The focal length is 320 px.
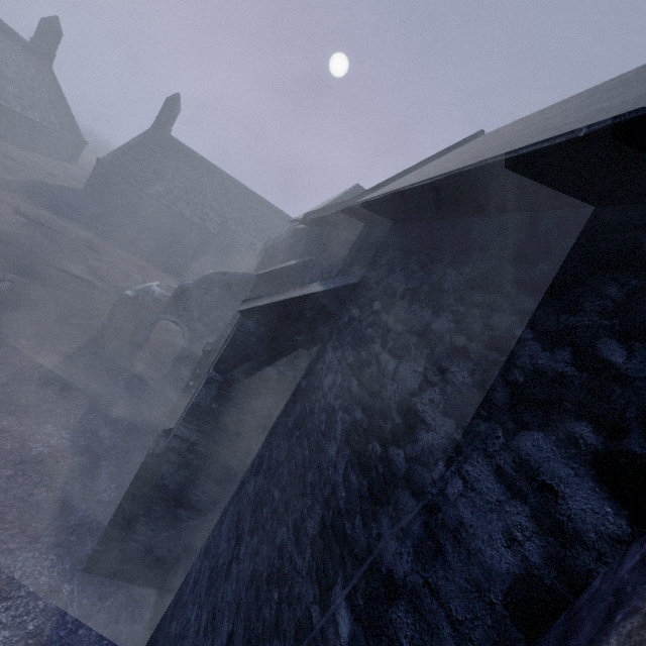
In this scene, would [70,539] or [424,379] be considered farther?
[70,539]

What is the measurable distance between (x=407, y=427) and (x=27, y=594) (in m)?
5.92

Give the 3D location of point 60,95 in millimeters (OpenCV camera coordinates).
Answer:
(-30298, -26228, 37219)

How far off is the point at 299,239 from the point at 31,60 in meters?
38.4

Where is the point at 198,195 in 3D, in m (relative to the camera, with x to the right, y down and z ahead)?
(-13.12, -13.44, 34.00)

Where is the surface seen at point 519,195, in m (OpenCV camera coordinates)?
(1.21, -0.79, 1.99)

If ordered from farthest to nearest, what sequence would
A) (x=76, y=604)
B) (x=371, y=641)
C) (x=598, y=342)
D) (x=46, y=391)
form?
(x=46, y=391) → (x=76, y=604) → (x=371, y=641) → (x=598, y=342)

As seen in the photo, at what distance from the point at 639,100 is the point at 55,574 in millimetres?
9671

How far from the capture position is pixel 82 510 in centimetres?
571

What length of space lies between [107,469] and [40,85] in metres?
46.4

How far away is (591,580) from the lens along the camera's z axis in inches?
40.8

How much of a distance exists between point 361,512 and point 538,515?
114 cm

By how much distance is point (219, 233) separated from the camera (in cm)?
3328

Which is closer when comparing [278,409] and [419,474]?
[419,474]

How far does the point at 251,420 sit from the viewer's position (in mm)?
4719

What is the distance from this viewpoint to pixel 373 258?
14.3ft

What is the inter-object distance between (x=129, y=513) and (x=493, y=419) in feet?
17.8

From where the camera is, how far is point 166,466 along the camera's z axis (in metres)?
4.71

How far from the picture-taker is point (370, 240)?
193 inches

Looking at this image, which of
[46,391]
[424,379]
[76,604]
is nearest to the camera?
[424,379]

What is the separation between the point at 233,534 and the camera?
12.3 feet

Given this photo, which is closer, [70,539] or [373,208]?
[373,208]

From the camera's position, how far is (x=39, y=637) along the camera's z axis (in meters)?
4.11
